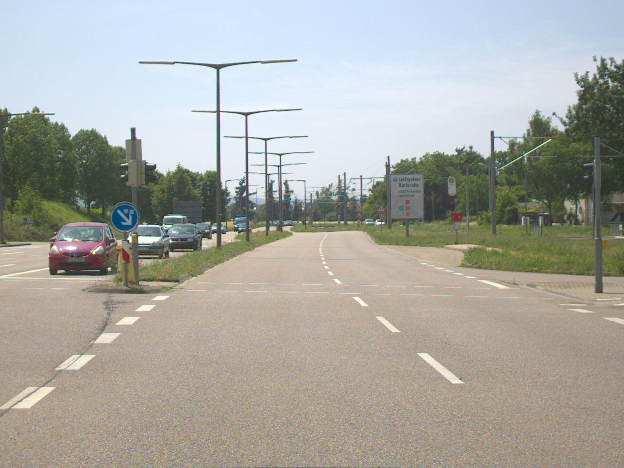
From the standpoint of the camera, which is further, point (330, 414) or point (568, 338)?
point (568, 338)

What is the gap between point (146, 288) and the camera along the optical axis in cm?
2875

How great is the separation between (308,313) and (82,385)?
32.3 ft

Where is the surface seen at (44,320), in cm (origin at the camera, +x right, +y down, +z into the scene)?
(-407, 131, 2033)

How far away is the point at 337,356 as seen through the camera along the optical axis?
50.2 feet

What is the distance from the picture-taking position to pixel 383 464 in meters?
8.49

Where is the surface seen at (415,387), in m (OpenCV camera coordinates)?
(0.96, 1.41, 12.36)

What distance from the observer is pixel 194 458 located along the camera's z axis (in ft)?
28.6

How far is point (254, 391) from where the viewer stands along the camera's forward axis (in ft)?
39.3

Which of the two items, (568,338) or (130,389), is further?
(568,338)

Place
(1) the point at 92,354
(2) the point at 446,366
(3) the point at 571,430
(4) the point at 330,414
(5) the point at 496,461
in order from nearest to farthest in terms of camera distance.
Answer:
(5) the point at 496,461
(3) the point at 571,430
(4) the point at 330,414
(2) the point at 446,366
(1) the point at 92,354

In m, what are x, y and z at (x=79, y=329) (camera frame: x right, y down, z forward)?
(-3.27, 1.34, 18.79)

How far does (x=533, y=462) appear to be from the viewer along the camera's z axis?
28.2 feet

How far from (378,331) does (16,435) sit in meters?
9.55

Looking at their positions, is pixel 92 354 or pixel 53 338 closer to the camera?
pixel 92 354

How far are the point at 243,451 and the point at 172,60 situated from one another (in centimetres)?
5455

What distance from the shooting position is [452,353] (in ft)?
51.6

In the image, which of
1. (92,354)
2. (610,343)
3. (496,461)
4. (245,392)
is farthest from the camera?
(610,343)

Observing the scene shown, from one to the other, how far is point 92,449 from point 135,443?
32 centimetres

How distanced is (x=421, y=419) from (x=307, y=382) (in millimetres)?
2368

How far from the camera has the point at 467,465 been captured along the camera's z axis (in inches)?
334

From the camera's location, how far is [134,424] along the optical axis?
1017 centimetres

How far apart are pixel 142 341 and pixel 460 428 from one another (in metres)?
7.86
